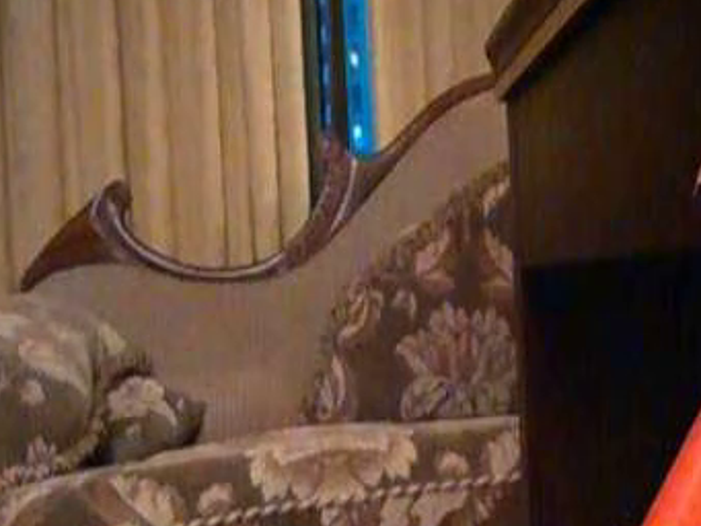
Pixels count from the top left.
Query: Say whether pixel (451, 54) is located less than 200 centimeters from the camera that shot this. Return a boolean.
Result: False
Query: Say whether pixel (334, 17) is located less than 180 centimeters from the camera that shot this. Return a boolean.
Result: False
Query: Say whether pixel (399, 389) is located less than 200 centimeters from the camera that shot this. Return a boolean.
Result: True
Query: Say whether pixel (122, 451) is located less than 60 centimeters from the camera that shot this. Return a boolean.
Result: False
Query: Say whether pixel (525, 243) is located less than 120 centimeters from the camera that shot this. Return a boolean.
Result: True
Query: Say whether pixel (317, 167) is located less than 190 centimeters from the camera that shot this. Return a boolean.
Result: False
